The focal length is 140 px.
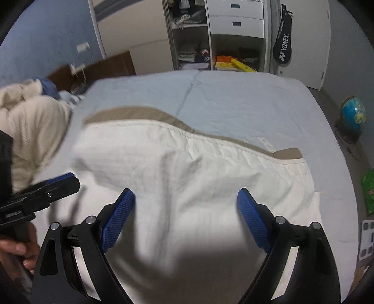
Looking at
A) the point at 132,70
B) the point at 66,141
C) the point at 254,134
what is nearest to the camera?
the point at 254,134

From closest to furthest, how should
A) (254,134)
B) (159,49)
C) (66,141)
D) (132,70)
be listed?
(254,134), (66,141), (132,70), (159,49)

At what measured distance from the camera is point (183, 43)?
1.323 meters

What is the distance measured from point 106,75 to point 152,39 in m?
0.573

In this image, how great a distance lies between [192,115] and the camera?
46.6 centimetres

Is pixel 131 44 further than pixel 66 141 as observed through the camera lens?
Yes

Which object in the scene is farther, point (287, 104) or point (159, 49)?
point (159, 49)

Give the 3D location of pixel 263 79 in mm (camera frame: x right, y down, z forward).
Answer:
(388, -367, 585)

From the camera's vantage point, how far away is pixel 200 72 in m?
0.712

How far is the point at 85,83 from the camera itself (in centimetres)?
103.0

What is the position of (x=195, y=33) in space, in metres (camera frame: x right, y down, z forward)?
(0.102, -1.253, 1.129)

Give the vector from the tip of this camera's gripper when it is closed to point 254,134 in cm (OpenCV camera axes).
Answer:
(19.2, -9.0, 24.7)

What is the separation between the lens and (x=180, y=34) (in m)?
1.135

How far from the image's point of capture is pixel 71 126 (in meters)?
0.614

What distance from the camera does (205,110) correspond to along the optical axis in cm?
47.6

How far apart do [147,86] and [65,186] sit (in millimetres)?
713

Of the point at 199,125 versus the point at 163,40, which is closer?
the point at 199,125

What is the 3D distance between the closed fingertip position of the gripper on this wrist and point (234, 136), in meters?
0.294

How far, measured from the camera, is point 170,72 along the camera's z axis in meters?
0.783

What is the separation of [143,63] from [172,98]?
1.093 meters

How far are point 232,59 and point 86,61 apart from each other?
63.08 inches

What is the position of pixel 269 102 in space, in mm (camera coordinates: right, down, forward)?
(325, -197, 469)

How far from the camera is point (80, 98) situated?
885 millimetres

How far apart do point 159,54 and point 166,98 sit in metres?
0.976

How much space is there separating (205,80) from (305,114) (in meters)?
0.482

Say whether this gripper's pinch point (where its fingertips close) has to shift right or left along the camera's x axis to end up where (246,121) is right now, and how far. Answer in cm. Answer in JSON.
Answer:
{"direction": "right", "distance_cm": 18.6}
